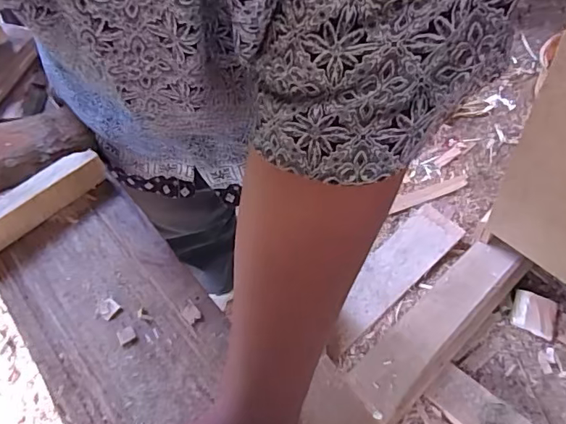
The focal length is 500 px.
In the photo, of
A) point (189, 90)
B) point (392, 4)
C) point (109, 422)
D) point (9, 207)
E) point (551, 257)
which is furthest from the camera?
point (551, 257)

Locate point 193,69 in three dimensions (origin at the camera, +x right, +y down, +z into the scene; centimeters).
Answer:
(-4.8, -7.8, 27.0)

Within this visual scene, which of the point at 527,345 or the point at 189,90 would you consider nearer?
the point at 189,90

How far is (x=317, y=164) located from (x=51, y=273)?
36.3 cm

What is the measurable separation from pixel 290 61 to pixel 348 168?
0.06 m

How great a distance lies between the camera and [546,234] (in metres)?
1.02

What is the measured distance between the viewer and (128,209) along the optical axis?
545mm

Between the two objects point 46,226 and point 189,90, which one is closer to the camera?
point 189,90

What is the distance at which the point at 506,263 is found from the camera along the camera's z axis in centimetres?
117.8

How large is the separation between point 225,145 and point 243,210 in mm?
230

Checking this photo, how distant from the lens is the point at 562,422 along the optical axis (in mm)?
1065

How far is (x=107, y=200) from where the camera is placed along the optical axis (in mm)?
552

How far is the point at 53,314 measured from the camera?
1.554 feet

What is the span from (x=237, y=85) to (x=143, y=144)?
21.2cm

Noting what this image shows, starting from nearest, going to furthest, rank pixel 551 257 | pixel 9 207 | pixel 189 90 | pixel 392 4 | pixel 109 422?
pixel 392 4
pixel 189 90
pixel 109 422
pixel 9 207
pixel 551 257

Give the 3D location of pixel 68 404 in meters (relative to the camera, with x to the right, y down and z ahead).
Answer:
(-0.179, 0.159, 0.429)

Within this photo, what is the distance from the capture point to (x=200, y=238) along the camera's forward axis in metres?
0.94

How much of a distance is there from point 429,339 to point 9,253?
858mm

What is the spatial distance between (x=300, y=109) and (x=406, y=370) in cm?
93.6

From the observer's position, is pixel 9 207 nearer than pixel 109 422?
No

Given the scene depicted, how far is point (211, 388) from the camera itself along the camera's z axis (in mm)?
434

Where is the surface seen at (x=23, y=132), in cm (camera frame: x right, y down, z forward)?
(-28.6, -8.8, 55.3)

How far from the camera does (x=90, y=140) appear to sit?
58.0cm
